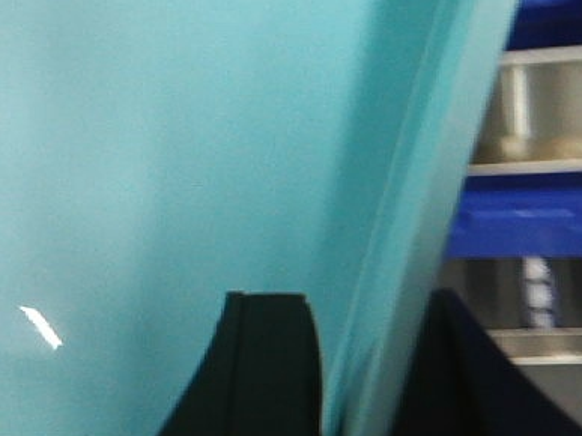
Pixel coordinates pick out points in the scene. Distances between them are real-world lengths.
The Euclidean distance from the point at (181, 242) to the point at (30, 293) measures 0.042 m.
Of the two, the point at (30, 293) and the point at (375, 154), the one nearest the camera is the point at (375, 154).
The estimated depth of the point at (95, 32) from the camera is 0.160 m.
